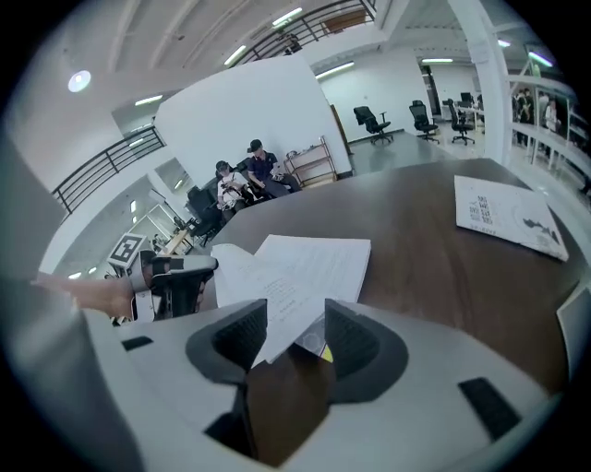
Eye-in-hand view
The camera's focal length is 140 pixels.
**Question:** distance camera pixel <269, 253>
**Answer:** approx. 35.4 cm

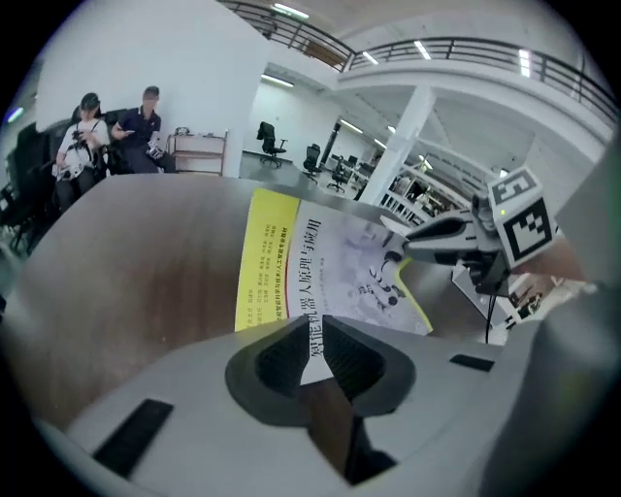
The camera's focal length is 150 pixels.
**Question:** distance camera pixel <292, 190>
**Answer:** approx. 45.4 cm

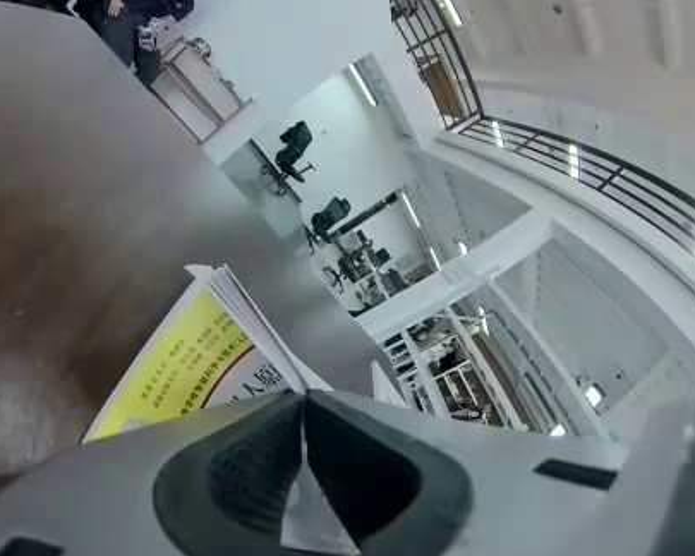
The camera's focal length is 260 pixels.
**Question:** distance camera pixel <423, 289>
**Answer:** approx. 241.2 cm

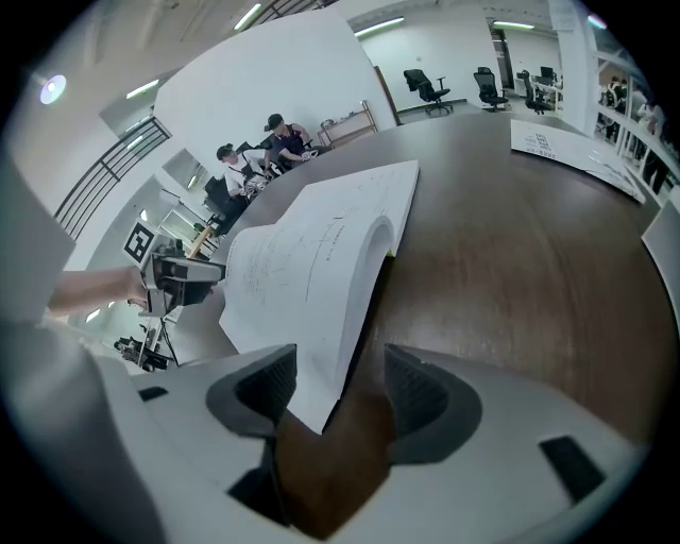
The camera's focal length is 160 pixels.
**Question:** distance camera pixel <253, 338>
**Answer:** approx. 18.5 cm

